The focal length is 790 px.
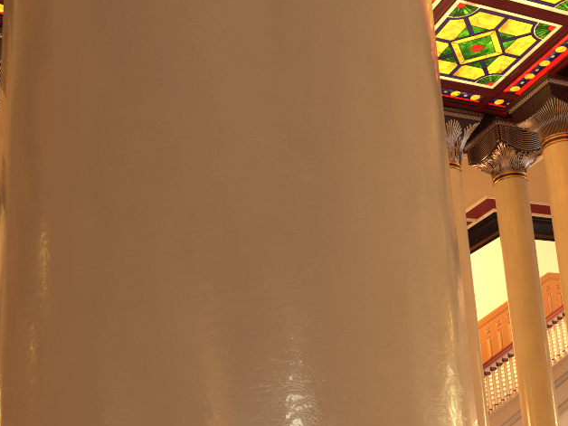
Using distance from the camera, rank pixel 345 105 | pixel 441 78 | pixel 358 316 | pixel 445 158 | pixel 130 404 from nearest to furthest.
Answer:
pixel 130 404
pixel 358 316
pixel 345 105
pixel 445 158
pixel 441 78

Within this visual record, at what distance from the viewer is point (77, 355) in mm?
459

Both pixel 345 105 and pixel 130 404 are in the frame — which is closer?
pixel 130 404

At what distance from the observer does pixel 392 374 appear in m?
0.46

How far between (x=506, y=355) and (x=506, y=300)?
5.37 metres

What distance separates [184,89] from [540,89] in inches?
295

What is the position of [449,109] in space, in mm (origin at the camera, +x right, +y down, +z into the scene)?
(1638, -1020, 7884)

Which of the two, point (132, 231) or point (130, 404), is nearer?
point (130, 404)

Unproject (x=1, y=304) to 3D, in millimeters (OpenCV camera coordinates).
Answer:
(-182, 61, 534)

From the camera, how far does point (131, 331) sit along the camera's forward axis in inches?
17.7

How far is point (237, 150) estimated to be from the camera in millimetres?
483

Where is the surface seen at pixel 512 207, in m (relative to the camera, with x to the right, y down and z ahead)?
(2.35, -0.07, 7.98)

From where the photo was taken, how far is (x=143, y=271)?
46 cm

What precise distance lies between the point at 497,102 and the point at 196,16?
8.29 metres

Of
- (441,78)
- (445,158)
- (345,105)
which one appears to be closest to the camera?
(345,105)

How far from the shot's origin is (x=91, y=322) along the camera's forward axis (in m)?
0.46

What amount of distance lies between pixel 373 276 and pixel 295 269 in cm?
5

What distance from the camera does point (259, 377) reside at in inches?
17.0

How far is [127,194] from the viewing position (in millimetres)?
481

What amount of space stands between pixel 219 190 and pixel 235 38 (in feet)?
0.33

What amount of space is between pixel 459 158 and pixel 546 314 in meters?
11.5

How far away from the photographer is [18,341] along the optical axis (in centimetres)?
50

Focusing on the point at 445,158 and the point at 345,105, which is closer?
the point at 345,105
